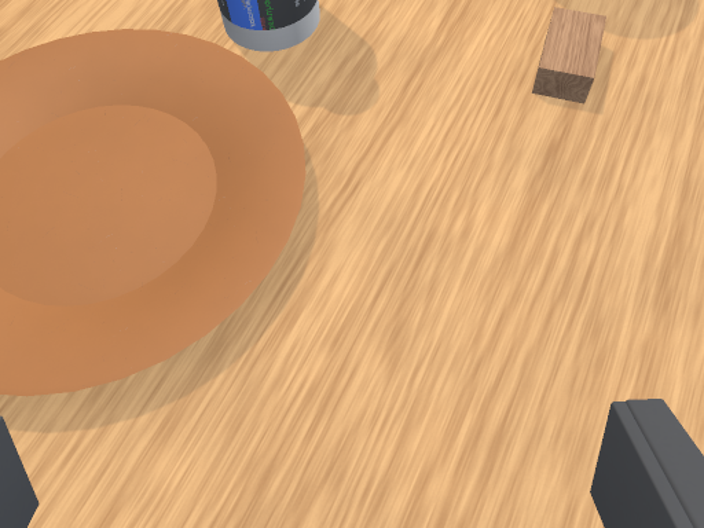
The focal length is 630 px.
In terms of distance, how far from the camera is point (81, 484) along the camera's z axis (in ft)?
0.802

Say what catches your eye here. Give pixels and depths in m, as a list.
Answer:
- plate [134, 201]: 0.307 m
- block [569, 55]: 0.325 m

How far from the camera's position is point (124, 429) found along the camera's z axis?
25.5 centimetres

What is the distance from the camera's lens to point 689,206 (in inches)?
11.70

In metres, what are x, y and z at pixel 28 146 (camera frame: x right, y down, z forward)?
(-0.169, -0.061, 0.328)

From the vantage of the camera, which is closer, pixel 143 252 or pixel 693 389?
pixel 693 389

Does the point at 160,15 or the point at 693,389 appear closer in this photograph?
the point at 693,389

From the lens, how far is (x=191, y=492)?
24.1 centimetres

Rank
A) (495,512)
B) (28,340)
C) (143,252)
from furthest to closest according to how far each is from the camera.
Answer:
(143,252), (28,340), (495,512)

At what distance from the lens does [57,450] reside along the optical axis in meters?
0.251

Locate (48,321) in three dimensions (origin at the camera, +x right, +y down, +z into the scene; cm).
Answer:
(-13.2, 2.5, 27.2)

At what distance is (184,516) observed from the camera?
0.237 meters

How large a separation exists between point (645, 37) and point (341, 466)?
0.952 ft

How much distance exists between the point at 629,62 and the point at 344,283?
0.207m

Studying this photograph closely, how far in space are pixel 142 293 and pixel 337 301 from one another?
0.087 m

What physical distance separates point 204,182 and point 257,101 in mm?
51

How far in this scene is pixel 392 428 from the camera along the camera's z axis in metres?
0.250

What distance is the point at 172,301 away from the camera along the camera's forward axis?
0.887 feet
